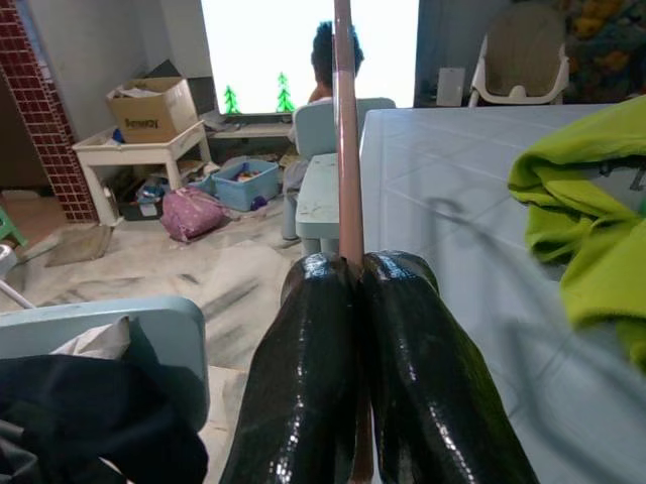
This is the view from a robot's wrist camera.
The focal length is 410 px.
Checking the spot at column 614, row 269 against the spot at column 4, row 318, the farther from the camera turns out to be the spot at column 4, row 318.
Checking the spot at column 408, row 174 against the spot at column 528, row 374, the farther from the camera turns out to be the spot at column 408, row 174.
Checking the spot at column 642, row 208 against the spot at column 605, row 362, the farther from the camera turns out to be the spot at column 642, row 208.
The range from the camera to the spot at column 620, row 119 is 12.2 inches.
distance from the spot at column 642, row 208 to the spot at column 4, row 318 is roughly 22.9 inches
Measured in 3D, the distance from the spot at column 620, row 119 to the spot at column 408, row 174 is 7.8 inches.
